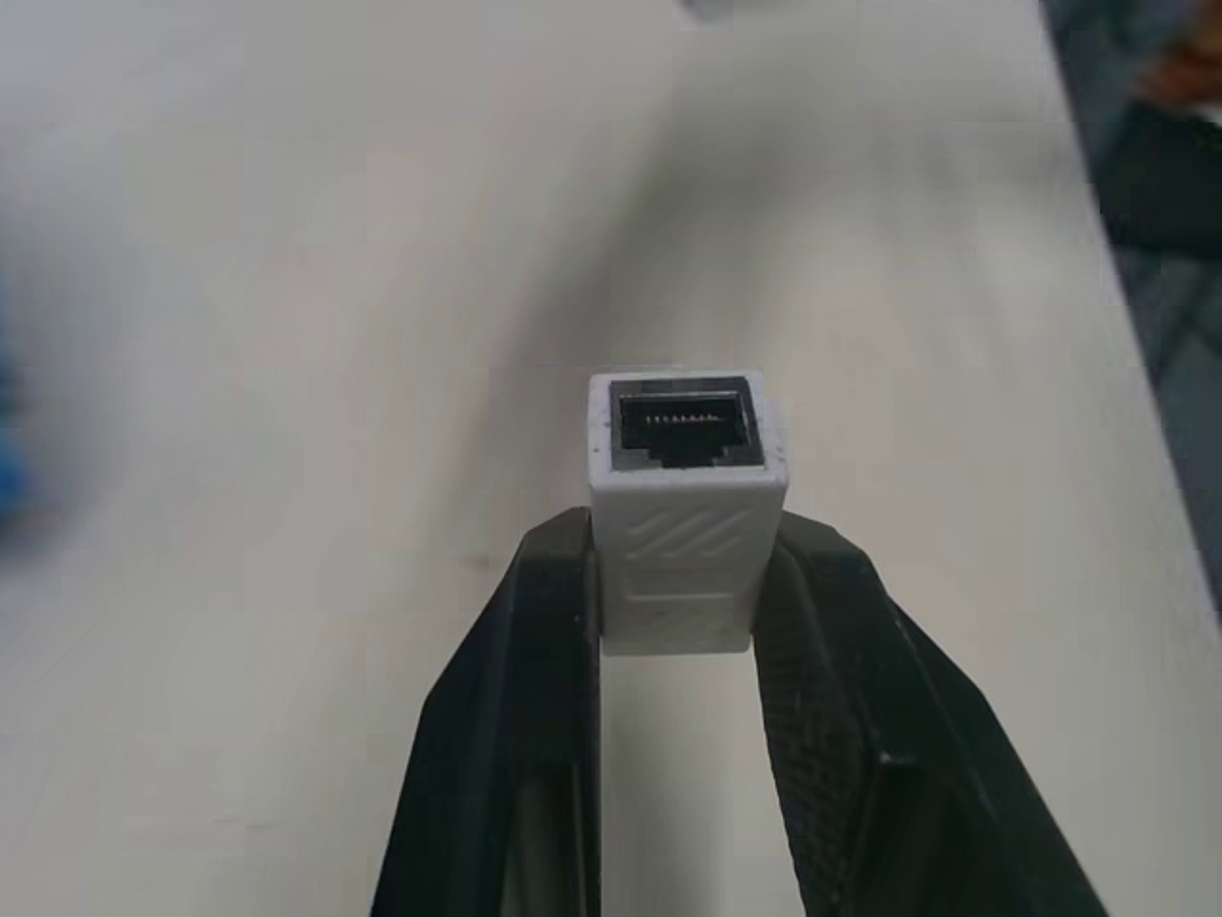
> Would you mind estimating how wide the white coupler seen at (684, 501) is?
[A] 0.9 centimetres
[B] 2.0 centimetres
B
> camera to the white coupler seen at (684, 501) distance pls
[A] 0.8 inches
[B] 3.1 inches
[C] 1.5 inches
B
